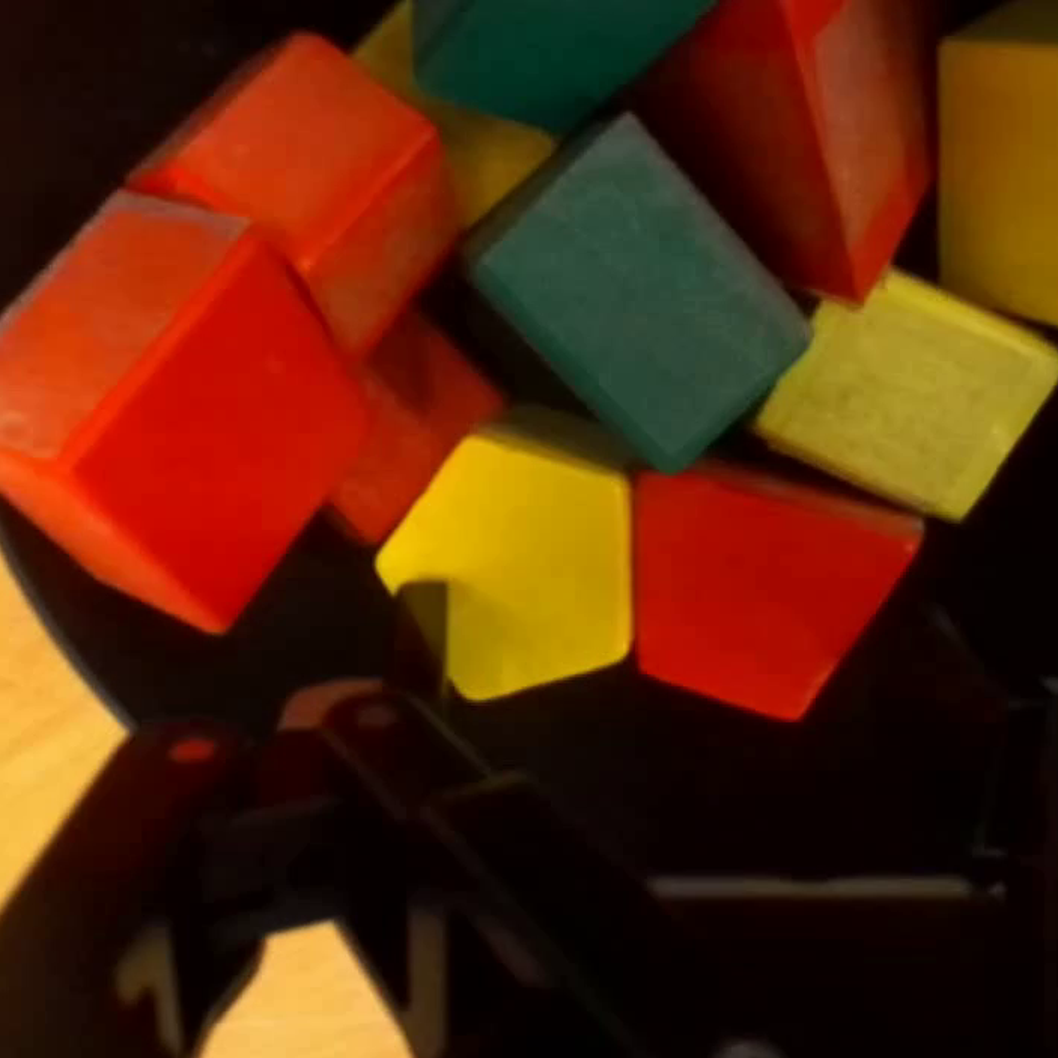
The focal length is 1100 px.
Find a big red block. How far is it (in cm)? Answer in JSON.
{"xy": [208, 429], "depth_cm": 13.0}
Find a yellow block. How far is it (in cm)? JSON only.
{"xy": [539, 565], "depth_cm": 15.3}
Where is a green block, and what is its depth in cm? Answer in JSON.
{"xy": [637, 294], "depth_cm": 13.9}
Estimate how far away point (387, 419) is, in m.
0.151
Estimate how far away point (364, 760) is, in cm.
11.2
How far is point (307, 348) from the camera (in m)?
0.138
